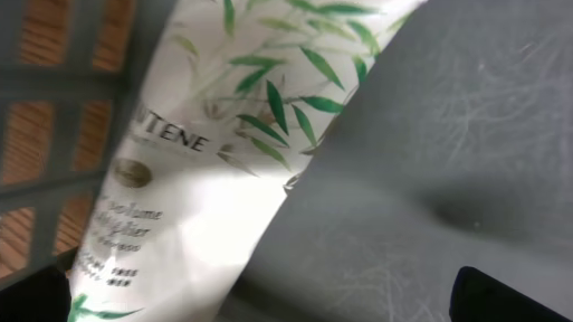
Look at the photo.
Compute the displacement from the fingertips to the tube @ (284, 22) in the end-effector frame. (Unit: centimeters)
0.8 cm to the right, 6.3 cm up, 2.7 cm forward.
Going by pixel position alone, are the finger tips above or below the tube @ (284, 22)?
Below.
